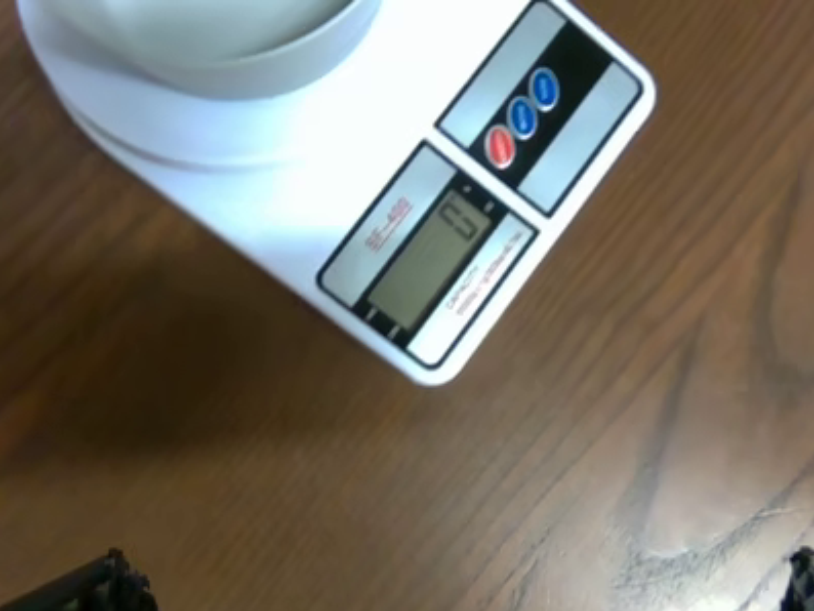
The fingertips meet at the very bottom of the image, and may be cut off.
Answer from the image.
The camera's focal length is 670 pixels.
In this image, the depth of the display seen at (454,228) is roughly 24.8 cm.
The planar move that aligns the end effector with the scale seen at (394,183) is 2.8 cm to the left and 2.6 cm up.
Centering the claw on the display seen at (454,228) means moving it 0.6 cm to the left and 1.0 cm up.
